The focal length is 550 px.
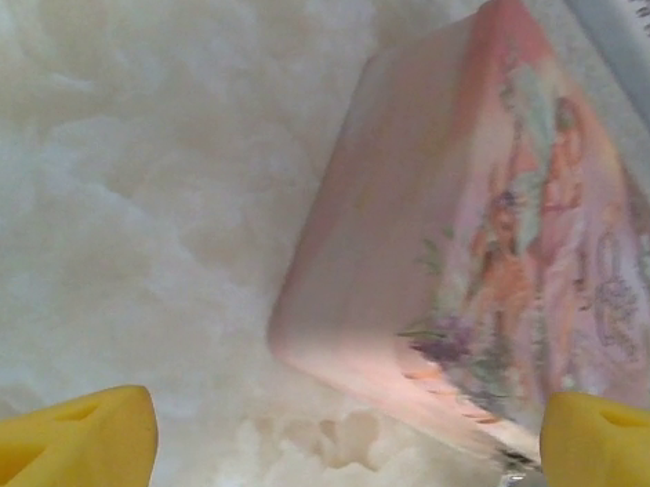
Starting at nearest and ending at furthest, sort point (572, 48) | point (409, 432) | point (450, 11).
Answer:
point (409, 432) < point (450, 11) < point (572, 48)

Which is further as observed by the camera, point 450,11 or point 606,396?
point 450,11

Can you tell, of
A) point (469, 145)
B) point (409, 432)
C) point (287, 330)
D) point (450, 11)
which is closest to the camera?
point (469, 145)

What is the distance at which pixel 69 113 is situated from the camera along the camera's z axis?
0.184m

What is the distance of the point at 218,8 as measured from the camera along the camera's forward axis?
0.229m

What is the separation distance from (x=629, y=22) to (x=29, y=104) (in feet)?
1.977

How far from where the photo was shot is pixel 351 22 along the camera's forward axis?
28.6cm

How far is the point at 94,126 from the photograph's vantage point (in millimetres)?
189

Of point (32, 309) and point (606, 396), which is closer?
point (32, 309)

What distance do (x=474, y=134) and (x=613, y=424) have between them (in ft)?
0.455

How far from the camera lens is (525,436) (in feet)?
0.689

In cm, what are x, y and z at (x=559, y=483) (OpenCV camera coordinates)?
(3.8, 3.9, 8.8)

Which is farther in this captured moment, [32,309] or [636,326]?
[636,326]

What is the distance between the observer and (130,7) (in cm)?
20.1

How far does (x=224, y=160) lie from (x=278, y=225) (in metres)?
0.037

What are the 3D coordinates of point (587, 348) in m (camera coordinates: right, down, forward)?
(0.122, 0.049, 0.250)

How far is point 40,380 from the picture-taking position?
0.172 meters

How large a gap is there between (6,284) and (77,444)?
0.116 metres

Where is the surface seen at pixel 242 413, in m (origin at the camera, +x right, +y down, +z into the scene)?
(-0.033, 0.067, 0.220)

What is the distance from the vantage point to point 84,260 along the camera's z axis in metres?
0.184

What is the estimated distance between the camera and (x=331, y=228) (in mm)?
233

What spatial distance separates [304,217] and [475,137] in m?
0.088

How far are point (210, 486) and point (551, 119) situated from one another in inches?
8.40
